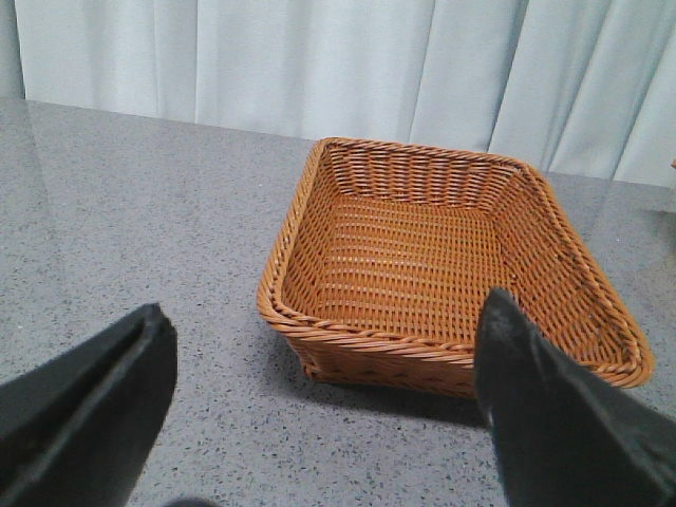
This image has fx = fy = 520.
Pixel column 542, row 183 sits 53 centimeters from the camera.
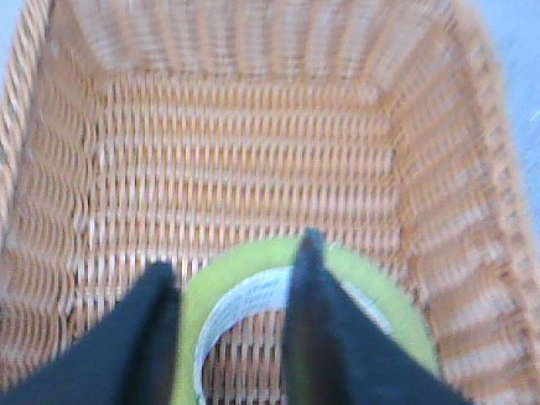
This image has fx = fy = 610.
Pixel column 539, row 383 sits 25 centimeters from the camera.
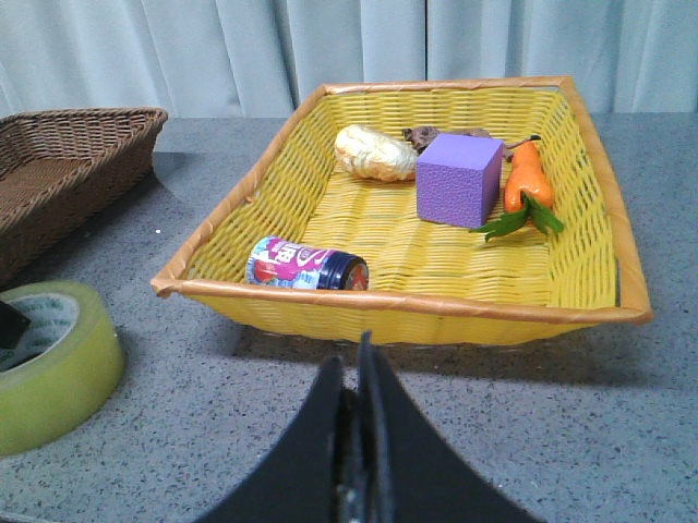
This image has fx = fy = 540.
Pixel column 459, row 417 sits 31 centimeters from the camera.
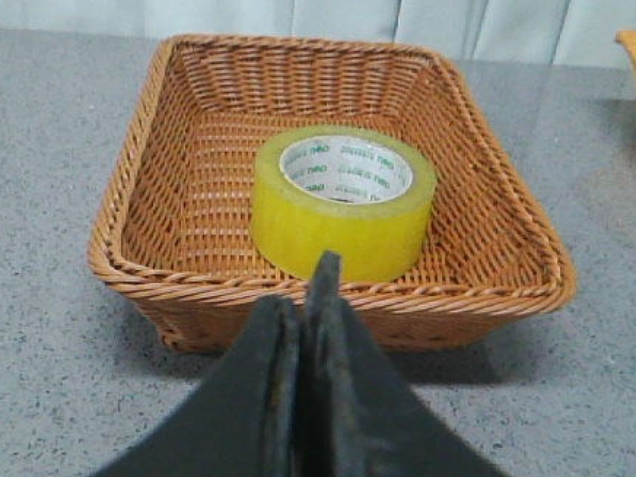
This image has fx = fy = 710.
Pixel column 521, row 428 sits 37 centimeters from the camera.
